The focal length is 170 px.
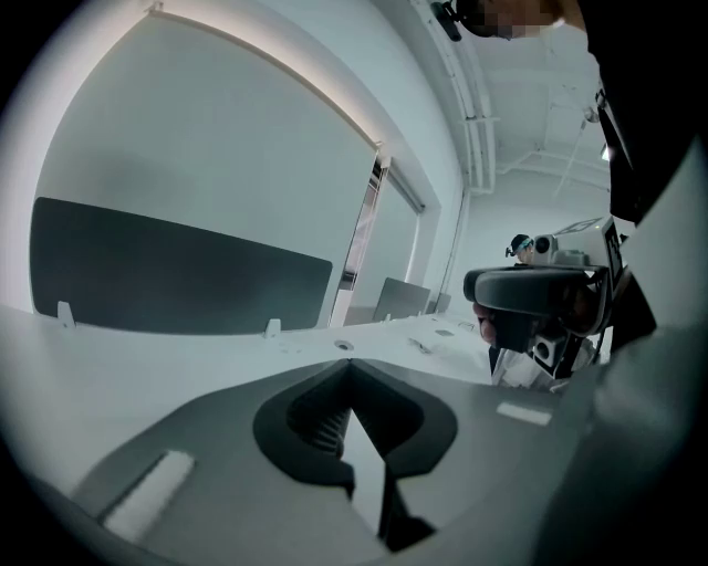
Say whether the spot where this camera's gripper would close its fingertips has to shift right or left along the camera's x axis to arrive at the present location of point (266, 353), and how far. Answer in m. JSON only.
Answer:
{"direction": "left", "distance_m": 0.230}

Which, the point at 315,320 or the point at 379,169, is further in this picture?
the point at 379,169

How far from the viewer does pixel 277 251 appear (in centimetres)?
39.4

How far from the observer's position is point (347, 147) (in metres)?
0.664

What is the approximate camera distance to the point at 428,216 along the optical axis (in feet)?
4.806

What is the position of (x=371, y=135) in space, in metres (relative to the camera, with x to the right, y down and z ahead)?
(0.089, -0.824, 0.761)

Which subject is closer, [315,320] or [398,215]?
[315,320]

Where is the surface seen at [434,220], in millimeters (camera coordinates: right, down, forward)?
(739, -572, 1432)

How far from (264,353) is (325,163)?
72.6cm

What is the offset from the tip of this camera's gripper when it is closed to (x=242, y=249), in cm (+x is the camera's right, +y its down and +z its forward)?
(-26.1, -12.6, 22.1)

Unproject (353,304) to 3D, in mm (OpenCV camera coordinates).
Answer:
(-13, 152, 1084)

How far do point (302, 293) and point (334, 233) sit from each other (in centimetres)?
38.6

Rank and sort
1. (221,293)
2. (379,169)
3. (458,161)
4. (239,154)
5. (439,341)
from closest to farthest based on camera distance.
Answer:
1. (221,293)
2. (239,154)
3. (439,341)
4. (379,169)
5. (458,161)

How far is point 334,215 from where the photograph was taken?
2.400 ft

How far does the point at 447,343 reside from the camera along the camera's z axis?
0.840 meters

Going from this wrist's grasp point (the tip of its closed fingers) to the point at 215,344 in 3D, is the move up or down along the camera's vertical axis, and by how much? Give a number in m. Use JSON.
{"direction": "down", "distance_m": 0.097}

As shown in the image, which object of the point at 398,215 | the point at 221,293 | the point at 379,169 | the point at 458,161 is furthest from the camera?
the point at 458,161

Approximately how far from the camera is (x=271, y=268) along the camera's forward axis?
395mm

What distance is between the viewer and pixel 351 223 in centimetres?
82.6

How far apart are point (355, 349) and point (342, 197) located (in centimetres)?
65.8

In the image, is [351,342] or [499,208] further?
[499,208]

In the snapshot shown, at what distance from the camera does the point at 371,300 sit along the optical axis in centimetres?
122.4

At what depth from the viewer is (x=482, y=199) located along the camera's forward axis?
2.157 meters

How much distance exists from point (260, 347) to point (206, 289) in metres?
0.196

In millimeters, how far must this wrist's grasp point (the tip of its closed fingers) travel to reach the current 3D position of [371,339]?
565

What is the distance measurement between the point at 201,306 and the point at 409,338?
0.806 metres

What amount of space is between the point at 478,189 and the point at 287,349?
3.186 metres
